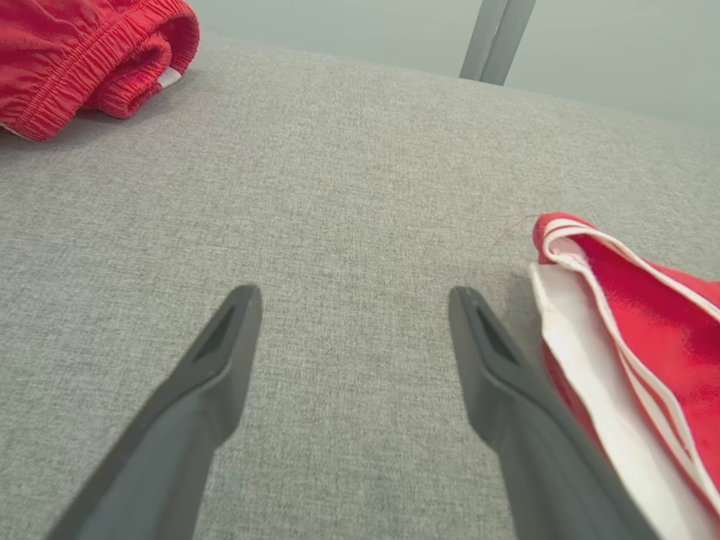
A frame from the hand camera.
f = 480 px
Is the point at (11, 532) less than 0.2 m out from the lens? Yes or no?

Yes

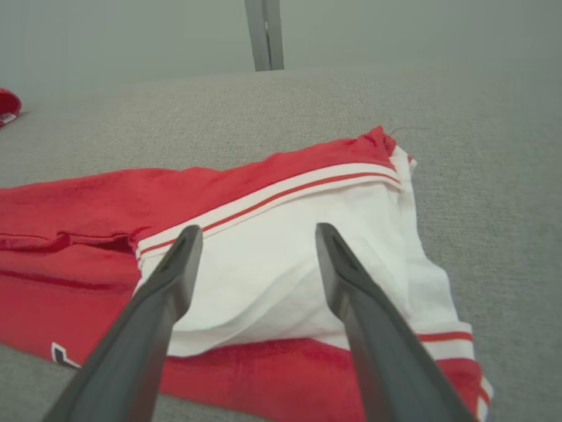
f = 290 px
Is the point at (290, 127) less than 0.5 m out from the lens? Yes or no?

Yes

